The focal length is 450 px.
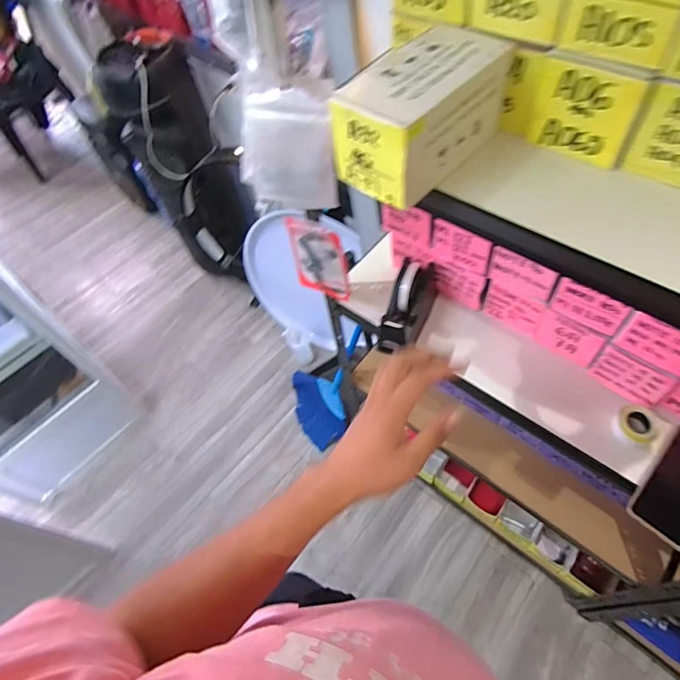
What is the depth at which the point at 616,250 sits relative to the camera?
1.412 ft

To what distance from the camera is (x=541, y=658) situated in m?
1.199

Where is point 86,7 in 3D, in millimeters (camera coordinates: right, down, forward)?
(-828, -1089, 1471)

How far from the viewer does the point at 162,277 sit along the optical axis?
2048mm

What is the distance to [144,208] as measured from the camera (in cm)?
227.1

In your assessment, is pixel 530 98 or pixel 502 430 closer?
pixel 530 98

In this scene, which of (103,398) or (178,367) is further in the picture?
(178,367)

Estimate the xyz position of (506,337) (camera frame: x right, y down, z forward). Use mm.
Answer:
(289, -5, 778)

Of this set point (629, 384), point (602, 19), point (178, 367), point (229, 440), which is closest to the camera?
point (602, 19)

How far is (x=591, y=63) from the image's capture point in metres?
0.398

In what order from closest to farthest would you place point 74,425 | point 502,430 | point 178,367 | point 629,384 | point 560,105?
1. point 560,105
2. point 629,384
3. point 502,430
4. point 74,425
5. point 178,367

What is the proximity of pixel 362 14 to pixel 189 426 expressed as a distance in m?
1.373

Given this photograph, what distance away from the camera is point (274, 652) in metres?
0.244

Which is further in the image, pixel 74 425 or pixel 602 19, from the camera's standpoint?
pixel 74 425

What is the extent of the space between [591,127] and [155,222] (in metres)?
2.110

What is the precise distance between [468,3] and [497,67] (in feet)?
0.258

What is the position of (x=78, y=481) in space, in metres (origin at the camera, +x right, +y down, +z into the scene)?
(-0.866, 0.466, 1.557)

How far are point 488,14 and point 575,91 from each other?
117 millimetres

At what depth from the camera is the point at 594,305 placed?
24.19 inches

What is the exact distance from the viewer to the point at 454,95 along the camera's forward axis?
0.397m

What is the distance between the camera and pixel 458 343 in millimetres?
774

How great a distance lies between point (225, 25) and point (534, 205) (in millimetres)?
362

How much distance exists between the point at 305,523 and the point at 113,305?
189.4 centimetres
